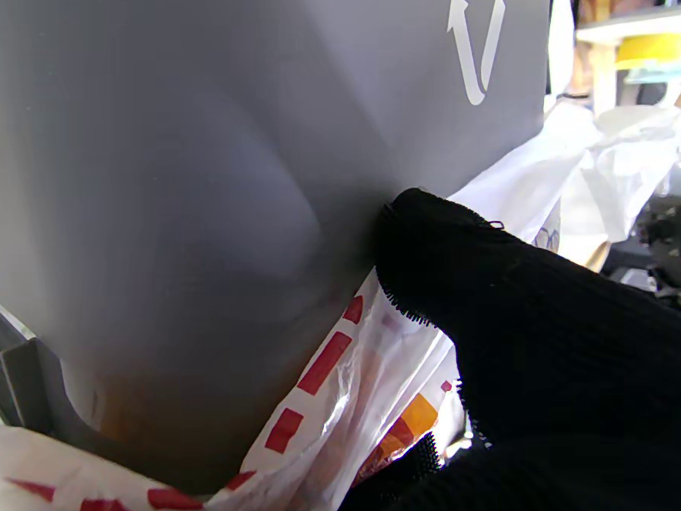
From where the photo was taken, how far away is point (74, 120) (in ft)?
0.192

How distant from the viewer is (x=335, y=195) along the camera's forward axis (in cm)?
9.5

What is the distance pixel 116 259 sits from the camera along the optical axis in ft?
0.212

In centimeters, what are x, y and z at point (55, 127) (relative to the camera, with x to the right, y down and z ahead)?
(-4.3, -1.9, 5.8)

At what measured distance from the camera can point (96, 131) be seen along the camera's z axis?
0.060 meters

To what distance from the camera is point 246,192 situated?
7.7 centimetres

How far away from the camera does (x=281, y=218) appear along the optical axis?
0.084m

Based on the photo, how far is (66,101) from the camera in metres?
0.058

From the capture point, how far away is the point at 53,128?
0.058 meters

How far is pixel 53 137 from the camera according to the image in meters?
0.059
